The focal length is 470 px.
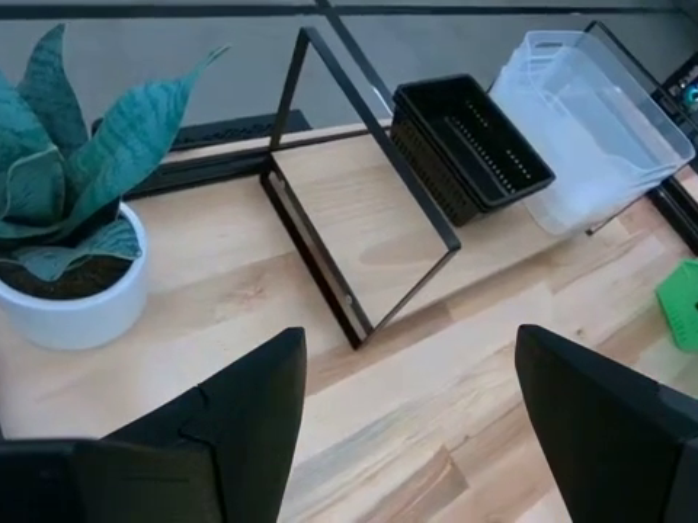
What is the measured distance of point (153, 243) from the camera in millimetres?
419

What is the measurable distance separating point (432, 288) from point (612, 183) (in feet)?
0.738

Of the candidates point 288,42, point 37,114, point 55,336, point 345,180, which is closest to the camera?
point 37,114

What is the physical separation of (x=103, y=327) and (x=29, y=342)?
0.197 feet

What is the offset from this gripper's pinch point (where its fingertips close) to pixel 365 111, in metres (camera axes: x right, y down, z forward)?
(-0.003, -0.124, 0.216)

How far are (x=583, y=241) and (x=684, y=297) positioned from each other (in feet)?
0.460

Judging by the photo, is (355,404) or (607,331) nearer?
(355,404)

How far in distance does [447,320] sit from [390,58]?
6.361 ft

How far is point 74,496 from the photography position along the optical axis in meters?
0.037

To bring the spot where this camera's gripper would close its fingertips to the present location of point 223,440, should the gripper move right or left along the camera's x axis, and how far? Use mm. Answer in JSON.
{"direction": "left", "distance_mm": 31}

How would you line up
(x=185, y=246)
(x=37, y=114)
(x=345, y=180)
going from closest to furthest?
(x=37, y=114) < (x=185, y=246) < (x=345, y=180)

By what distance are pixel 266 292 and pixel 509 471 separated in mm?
276

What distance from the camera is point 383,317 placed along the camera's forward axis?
40.6 centimetres

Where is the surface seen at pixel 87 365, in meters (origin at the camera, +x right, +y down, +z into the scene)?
(-0.194, 0.077, 0.355)

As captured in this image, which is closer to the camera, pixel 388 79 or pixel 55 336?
pixel 55 336

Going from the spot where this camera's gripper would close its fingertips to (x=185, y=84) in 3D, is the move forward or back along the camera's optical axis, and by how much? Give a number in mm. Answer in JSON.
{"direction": "forward", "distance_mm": 136}

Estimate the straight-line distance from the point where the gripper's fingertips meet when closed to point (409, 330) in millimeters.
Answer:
360

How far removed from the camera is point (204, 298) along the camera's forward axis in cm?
40.9

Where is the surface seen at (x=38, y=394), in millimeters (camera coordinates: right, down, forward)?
(-218, 94, 336)

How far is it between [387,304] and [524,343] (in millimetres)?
316

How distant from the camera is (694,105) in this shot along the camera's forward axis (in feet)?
7.482

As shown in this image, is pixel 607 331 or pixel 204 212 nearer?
pixel 204 212

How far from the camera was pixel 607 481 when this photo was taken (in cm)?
7.0

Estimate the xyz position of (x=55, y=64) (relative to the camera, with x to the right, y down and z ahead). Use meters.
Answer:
(-0.163, -0.110, 0.268)

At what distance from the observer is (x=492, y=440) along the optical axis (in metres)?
0.431

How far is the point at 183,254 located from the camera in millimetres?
423

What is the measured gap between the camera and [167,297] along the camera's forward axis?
40.0 centimetres
